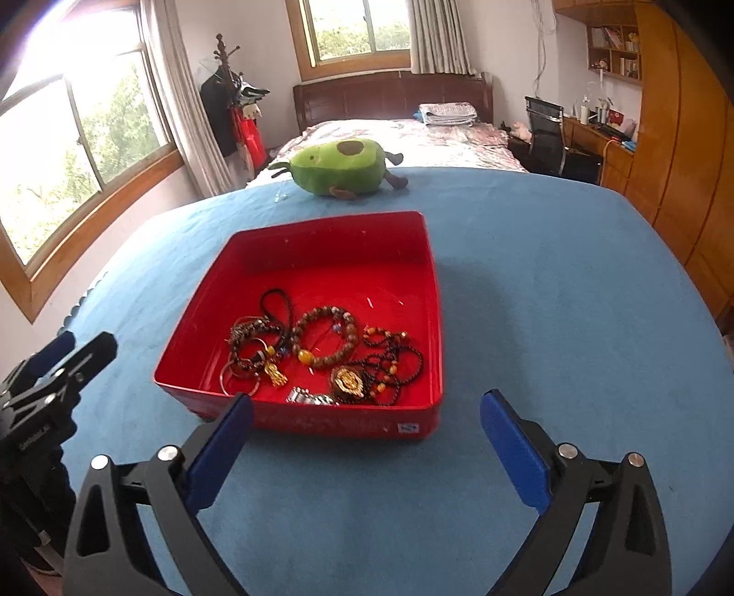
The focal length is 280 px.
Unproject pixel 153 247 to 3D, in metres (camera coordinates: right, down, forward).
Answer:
(-0.519, -0.159, 0.531)

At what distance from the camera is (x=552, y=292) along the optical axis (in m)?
0.28

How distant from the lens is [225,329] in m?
0.30

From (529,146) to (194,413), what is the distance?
99.70 inches

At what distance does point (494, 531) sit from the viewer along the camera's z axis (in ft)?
0.47

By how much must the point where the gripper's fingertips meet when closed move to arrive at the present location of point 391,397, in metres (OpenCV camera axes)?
(0.019, 0.035, 0.099)

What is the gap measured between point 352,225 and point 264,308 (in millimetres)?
141

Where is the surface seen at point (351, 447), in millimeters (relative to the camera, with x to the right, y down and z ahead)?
(-12, 106, 205)

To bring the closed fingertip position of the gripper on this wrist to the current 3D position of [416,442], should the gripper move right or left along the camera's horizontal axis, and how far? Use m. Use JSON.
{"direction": "right", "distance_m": 0.038}

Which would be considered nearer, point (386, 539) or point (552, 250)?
point (386, 539)

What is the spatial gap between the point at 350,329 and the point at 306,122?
2.63m

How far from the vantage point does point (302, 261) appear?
0.35 metres

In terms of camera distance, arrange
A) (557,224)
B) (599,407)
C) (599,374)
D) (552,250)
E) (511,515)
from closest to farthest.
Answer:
(511,515)
(599,407)
(599,374)
(552,250)
(557,224)

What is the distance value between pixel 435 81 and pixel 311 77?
1103mm

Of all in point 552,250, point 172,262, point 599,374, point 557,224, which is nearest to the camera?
point 599,374

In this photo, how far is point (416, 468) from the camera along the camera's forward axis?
0.19 metres

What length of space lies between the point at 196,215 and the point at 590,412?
32.77 inches

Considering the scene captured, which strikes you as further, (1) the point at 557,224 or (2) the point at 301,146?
(2) the point at 301,146

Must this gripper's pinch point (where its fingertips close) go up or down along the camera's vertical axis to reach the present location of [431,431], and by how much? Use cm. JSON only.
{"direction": "down", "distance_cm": 5.4}

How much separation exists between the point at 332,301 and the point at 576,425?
27.8 centimetres

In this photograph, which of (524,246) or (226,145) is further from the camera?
(226,145)

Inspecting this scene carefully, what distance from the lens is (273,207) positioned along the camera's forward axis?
503 mm

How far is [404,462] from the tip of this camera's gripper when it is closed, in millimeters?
103

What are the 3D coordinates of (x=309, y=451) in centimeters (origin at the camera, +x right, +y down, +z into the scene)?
(-4.7, 11.2, 20.6)

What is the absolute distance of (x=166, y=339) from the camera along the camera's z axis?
12.25 inches

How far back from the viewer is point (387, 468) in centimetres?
19.0

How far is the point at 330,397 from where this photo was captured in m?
0.23
